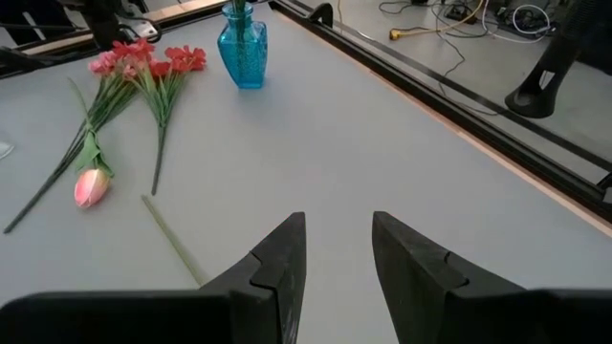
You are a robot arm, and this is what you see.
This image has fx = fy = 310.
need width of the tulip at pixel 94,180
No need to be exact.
0.03 meters
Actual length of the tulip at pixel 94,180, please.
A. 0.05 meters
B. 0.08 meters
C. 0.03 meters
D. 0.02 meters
A
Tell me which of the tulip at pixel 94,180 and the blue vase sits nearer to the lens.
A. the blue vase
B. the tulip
B
